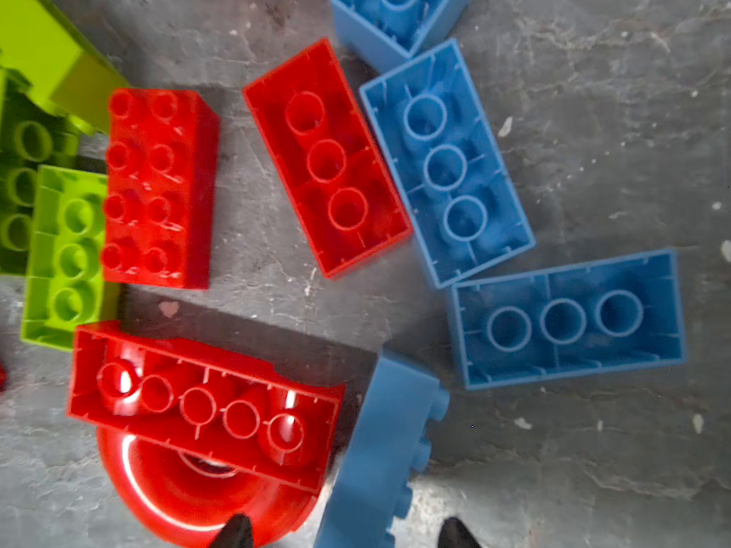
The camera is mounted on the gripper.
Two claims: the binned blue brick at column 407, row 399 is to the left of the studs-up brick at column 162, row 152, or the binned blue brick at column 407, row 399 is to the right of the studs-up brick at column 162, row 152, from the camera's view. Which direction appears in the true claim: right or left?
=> right
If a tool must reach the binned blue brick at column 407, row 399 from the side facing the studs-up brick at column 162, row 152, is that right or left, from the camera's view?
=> left
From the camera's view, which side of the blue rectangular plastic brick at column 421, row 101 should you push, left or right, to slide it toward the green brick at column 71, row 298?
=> right
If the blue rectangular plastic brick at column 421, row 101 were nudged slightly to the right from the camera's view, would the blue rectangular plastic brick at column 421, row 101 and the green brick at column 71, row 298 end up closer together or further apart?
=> further apart
